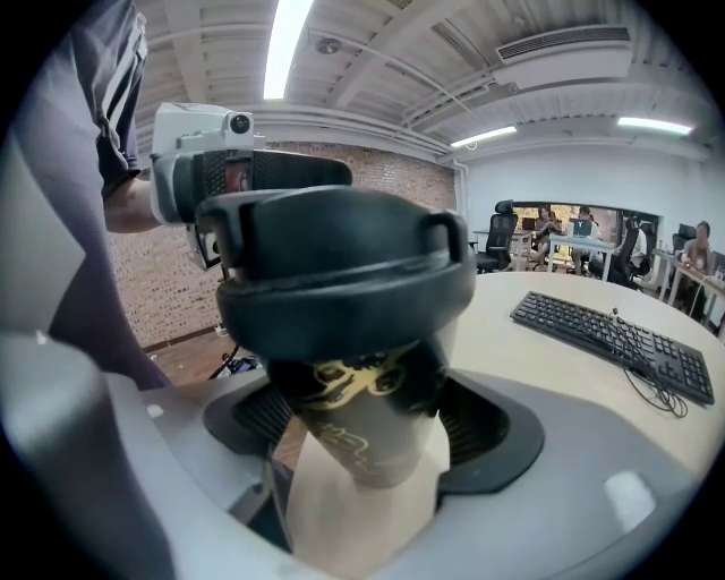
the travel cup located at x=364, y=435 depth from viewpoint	7cm
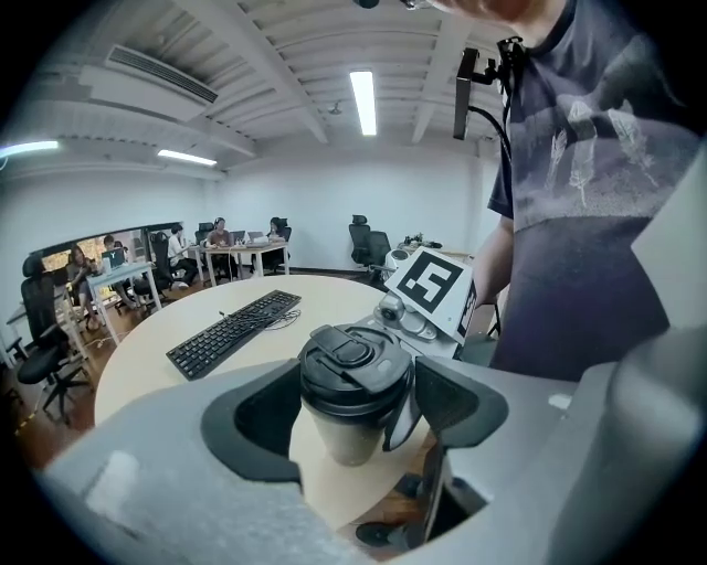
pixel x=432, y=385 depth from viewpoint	7cm
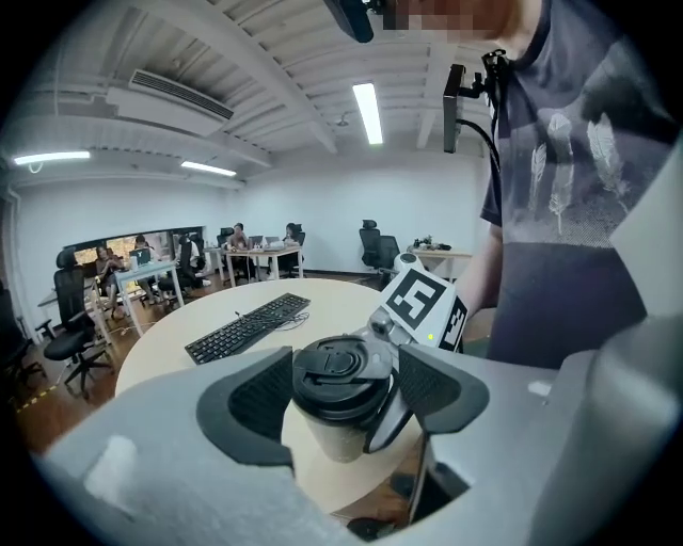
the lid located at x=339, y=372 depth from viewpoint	11cm
